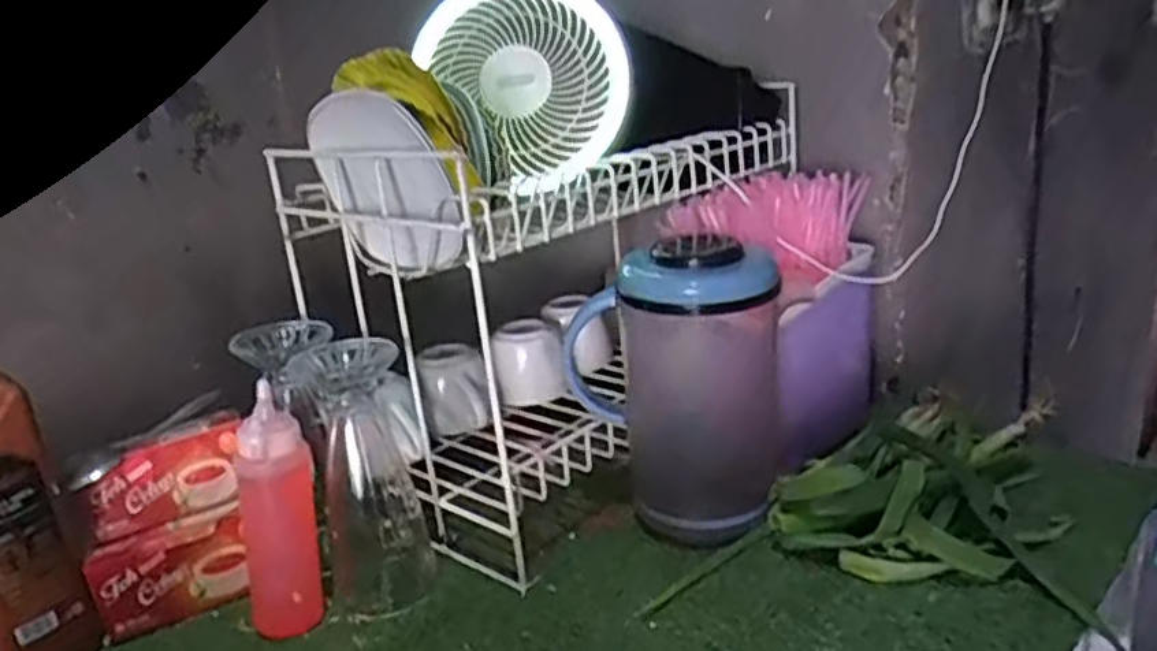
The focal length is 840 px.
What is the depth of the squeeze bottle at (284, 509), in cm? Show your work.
Edges: (262, 378), (291, 638)
Actual span ≈ 18.3 cm
Apparent span = √((291 - 262)² + (638 - 378)²) = 262 px
Distance = focal length · actual span / apparent span = 840 · 18.3 / 262 = 58.7 cm
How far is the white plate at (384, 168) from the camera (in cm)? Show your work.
Edges: (337, 92), (436, 269)
Actual span ≈ 14.7 cm
Apparent span = √((436 - 337)² + (269 - 92)²) = 203 px
Distance = focal length · actual span / apparent span = 840 · 14.7 / 203 = 60.8 cm
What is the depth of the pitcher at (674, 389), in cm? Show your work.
Edges: (682, 235), (684, 544)
Actual span ≈ 24.8 cm
Apparent span = √((684 - 682)² + (544 - 235)²) = 309 px
Distance = focal length · actual span / apparent span = 840 · 24.8 / 309 = 67.4 cm
